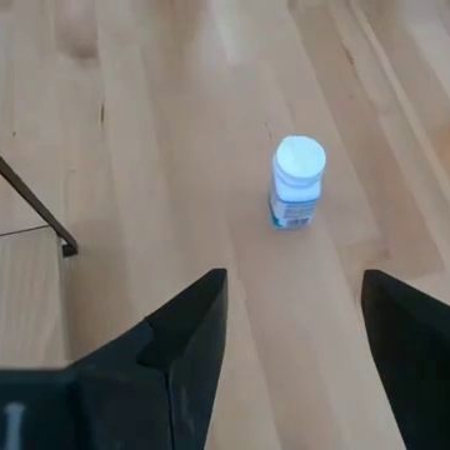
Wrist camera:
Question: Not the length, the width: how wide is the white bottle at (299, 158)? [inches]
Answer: The white bottle at (299, 158) is roughly 1.6 inches across.

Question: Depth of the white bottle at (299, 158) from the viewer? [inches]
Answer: Relative to the camera, the white bottle at (299, 158) sits at a depth of 12.5 inches.

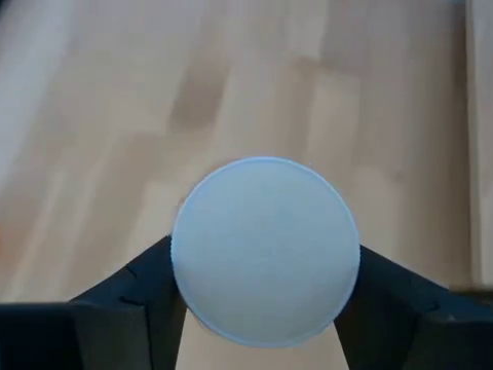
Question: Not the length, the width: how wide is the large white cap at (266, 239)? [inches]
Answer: The large white cap at (266, 239) is roughly 1.8 inches across.

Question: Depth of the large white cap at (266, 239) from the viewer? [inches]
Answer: Relative to the camera, the large white cap at (266, 239) sits at a depth of 3.1 inches.

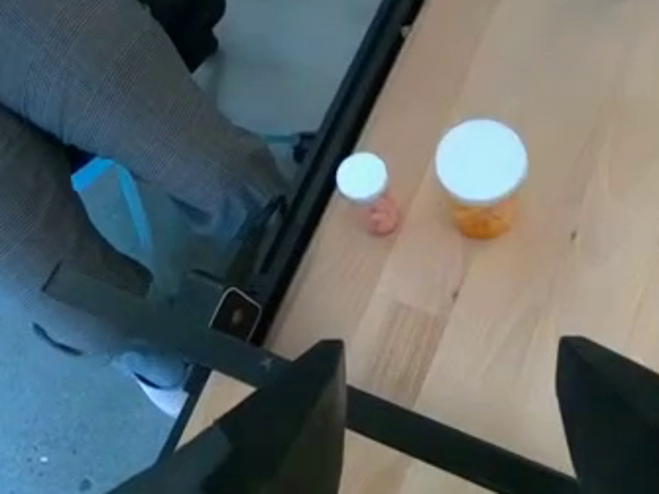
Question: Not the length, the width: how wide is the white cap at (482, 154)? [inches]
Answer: The white cap at (482, 154) is roughly 1.8 inches across.

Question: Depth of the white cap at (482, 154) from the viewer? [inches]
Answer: Relative to the camera, the white cap at (482, 154) sits at a depth of 12.5 inches.

